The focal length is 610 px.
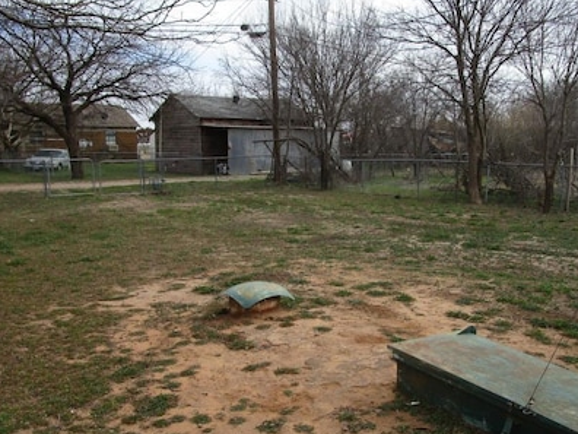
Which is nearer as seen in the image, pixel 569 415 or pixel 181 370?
pixel 569 415

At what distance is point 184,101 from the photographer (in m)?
34.3

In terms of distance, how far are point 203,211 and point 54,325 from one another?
9.73 meters

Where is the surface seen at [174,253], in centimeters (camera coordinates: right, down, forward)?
(-184, 60, 998)

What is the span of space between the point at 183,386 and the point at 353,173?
19.1 m

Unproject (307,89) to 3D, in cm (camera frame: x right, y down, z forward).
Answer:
(70, -461, 2240)

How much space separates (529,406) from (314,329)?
279 cm

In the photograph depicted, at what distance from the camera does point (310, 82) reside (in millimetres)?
22143

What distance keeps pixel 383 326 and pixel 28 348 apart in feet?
10.5

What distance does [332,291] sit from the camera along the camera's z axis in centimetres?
720

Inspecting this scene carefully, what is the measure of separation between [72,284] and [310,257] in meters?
3.45

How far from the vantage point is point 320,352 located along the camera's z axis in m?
5.09

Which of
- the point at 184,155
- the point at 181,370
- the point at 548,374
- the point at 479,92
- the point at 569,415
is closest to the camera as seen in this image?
the point at 569,415

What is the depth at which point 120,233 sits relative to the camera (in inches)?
480

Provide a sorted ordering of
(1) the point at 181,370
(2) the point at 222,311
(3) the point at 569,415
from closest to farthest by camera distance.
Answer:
(3) the point at 569,415, (1) the point at 181,370, (2) the point at 222,311

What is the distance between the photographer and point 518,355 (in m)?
3.99

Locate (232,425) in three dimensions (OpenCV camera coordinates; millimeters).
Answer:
(-355, 1326, 3815)

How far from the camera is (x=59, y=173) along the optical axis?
30750mm

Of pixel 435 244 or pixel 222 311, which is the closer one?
pixel 222 311

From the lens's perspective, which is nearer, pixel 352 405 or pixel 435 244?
pixel 352 405

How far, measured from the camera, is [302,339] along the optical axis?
5438 millimetres

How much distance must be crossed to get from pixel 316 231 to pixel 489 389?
8992 millimetres

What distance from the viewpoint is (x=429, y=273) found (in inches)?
322
